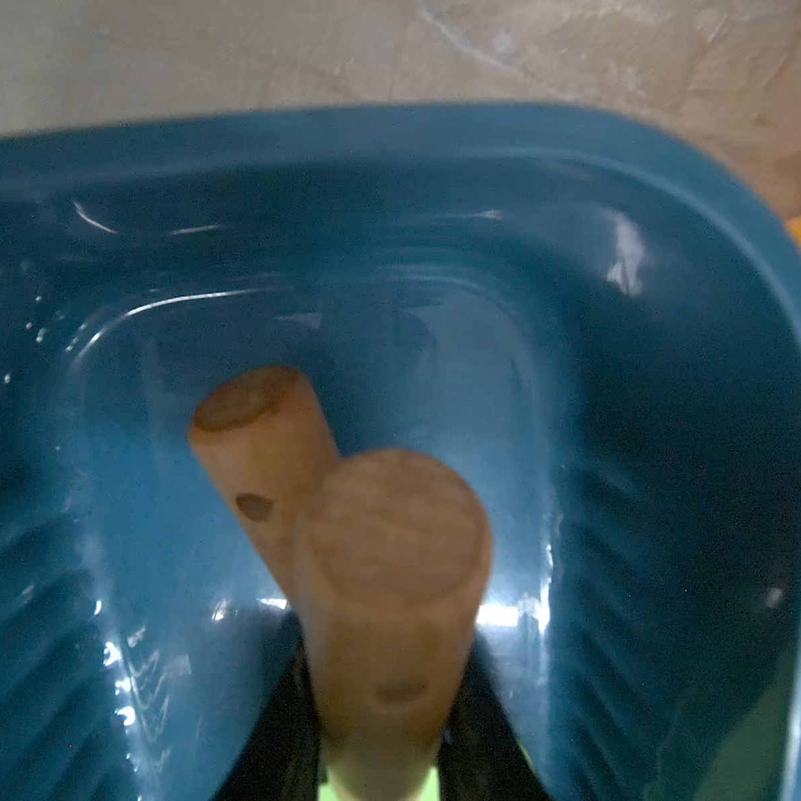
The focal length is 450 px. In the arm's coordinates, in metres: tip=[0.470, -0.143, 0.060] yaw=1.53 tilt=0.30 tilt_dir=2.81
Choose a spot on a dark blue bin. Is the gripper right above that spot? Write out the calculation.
Dark blue bin: pixel (19, 643)
Spot straight below the gripper: (392, 643)
Gap right in the image ~ -0.089 m
Gap up in the image ~ -0.010 m
Image right, in the arm's axes = (cos(yaw), sin(yaw)) = (cos(1.53), sin(1.53)) = (0.041, 0.999)
Image up, in the arm's axes = (-sin(yaw), cos(yaw)) = (-0.999, 0.041)
Move = gap right * image right + gap up * image up = -0.089 * (0.041, 0.999) + (-0.010) * (-0.999, 0.041) = (0.006, -0.089) m
Target = tip + move = (0.470, -0.143) + (0.006, -0.089) = (0.476, -0.232) m
Distance to move = sqrt(0.006**2 + (-0.089)**2) = 0.089 m
Lined up (within 0.02 m)? 0.089 >= 0.02, so no
